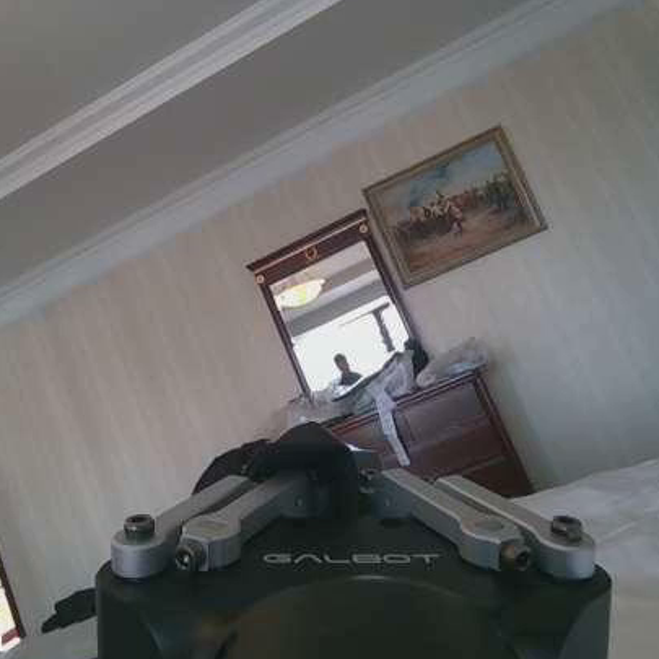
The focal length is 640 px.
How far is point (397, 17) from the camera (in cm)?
292.8
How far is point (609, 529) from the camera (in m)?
1.088
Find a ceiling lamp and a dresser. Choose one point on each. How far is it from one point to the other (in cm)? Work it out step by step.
Ceiling lamp: pixel (303, 293), depth ≈ 359.2 cm
Dresser: pixel (453, 432), depth ≈ 291.5 cm
Difference in the image plane ≈ 94.3 cm
Depth difference = 359.2 − 291.5 = 67.7 cm
Total distance = √(difference in the image plane² + depth difference²) = √(94.3² + 67.7²) = 116.1 cm
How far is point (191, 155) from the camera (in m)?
3.434
